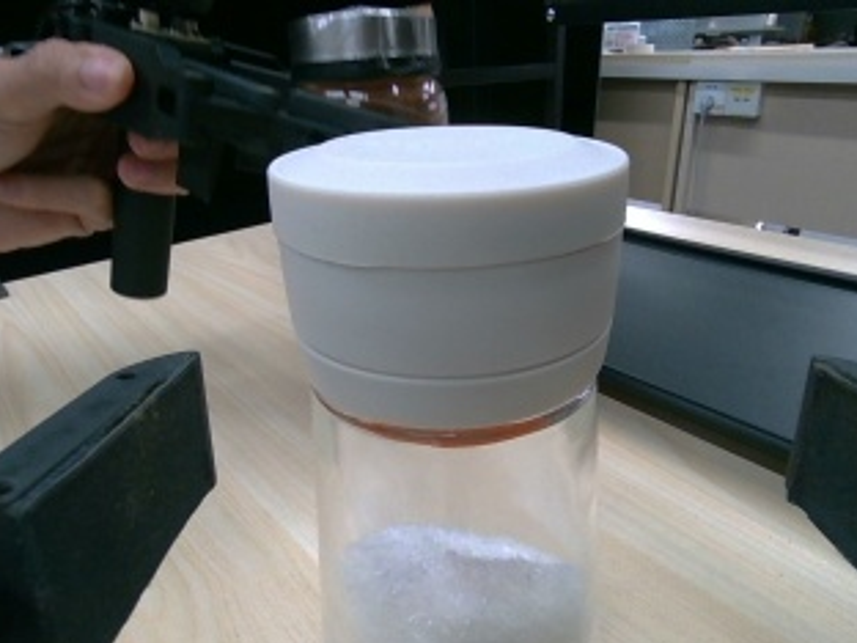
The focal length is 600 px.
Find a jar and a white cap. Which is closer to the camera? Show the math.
Jar: pixel (363, 53), depth ≈ 24.5 cm
White cap: pixel (449, 223), depth ≈ 7.2 cm
Depths: 7.2 < 24.5
Answer: white cap
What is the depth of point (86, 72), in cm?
21.2
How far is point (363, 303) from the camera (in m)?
0.079
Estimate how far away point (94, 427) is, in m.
0.068
